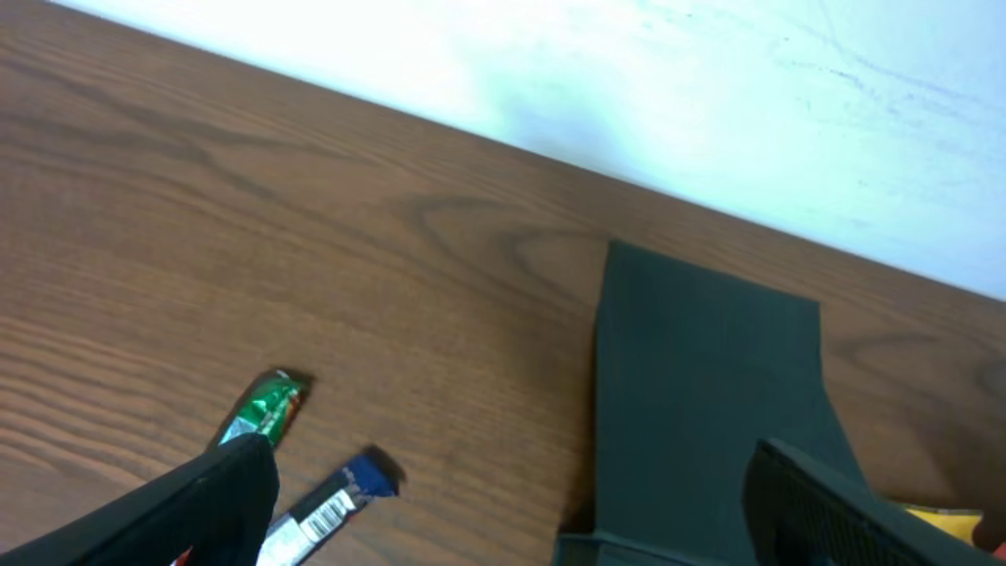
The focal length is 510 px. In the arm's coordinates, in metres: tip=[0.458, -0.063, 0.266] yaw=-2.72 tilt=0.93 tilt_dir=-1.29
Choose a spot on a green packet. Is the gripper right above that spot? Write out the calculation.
Green packet: at (271, 401)
Where the gripper would land: (426, 513)
Offset right in the picture: about -0.106 m
Offset up in the picture: about 0.063 m
Picture right, in the arm's axes = (cos(yaw), sin(yaw)) = (cos(-2.72), sin(-2.72)) = (-0.912, -0.409)
Picture up, in the arm's axes = (-sin(yaw), cos(yaw)) = (0.409, -0.912)
Move = offset right * picture right + offset up * picture up = -0.106 * (-0.912, -0.409) + 0.063 * (0.409, -0.912) = (0.122, -0.014) m
Target = tip + move = (0.458, -0.063) + (0.122, -0.014) = (0.580, -0.077) m
Length of the move = sqrt(0.122^2 + (-0.014)^2) = 0.123 m
Lined up (within 0.02 m)? 0.123 >= 0.02, so no
